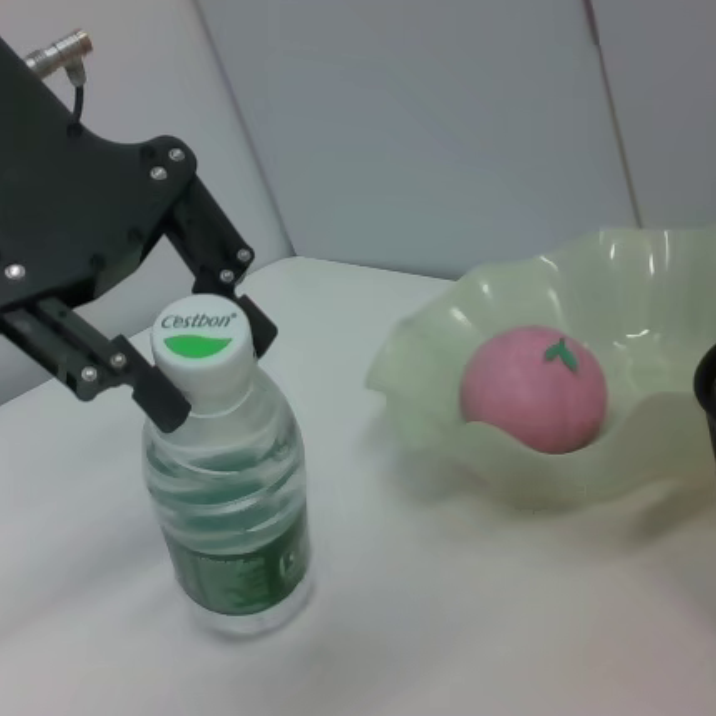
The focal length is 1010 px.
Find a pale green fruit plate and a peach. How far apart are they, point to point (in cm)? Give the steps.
Pale green fruit plate: at (613, 257), depth ≈ 55.0 cm
Peach: at (533, 390), depth ≈ 45.1 cm
Difference across the image ≈ 9.5 cm
Depth difference = 55.0 - 45.1 = 9.9 cm
Distance = √(difference across the image² + depth difference²) = √(9.5² + 9.9²) = 13.7 cm
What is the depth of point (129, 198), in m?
0.32
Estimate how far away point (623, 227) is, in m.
0.55
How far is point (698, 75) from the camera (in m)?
0.50
